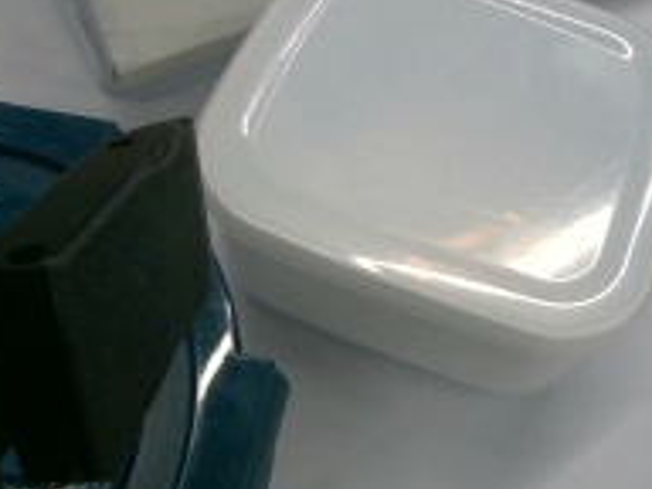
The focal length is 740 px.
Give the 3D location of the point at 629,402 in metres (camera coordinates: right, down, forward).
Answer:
(0.095, 0.050, 0.224)

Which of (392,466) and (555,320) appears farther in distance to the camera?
(392,466)

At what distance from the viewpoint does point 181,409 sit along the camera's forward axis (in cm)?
15.2

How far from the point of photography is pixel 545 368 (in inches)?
7.56

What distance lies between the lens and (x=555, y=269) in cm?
17.6

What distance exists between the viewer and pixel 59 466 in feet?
0.274

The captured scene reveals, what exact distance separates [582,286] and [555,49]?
0.076m

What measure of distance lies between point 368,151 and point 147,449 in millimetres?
87

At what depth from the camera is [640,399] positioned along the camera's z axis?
0.736ft

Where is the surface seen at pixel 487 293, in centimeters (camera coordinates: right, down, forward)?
(3.9, 1.2, 17.3)

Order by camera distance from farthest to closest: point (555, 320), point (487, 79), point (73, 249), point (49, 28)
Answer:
point (49, 28) → point (487, 79) → point (555, 320) → point (73, 249)

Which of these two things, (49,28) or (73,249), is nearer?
(73,249)

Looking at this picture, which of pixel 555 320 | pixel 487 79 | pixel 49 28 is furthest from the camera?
pixel 49 28

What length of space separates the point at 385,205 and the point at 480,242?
0.083 ft

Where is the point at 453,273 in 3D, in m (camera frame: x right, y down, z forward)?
(0.031, 0.007, 0.176)

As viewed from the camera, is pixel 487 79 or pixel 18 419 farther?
pixel 487 79

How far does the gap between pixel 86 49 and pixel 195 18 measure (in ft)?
0.137

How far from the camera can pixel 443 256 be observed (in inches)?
6.99

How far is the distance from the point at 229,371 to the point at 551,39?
0.133 metres

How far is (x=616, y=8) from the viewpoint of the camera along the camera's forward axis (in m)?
0.300

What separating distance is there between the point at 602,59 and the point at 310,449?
14.2 cm

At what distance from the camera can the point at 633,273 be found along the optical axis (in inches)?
6.92

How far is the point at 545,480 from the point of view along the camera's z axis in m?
0.214
